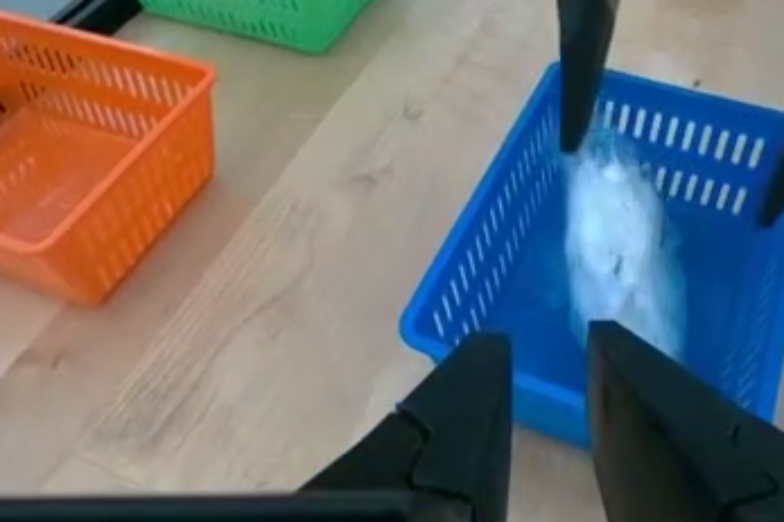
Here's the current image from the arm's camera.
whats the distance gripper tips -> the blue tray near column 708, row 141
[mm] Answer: Around 217 mm
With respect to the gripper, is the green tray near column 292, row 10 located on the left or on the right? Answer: Left
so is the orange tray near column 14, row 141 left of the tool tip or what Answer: Yep
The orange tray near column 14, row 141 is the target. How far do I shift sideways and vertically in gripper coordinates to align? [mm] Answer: Left 244 mm, then down 33 mm
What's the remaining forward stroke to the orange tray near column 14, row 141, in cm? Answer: Around 26 cm
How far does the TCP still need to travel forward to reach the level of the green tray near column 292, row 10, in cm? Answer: Around 30 cm
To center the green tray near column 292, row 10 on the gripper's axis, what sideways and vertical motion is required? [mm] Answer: Left 108 mm, then up 27 mm
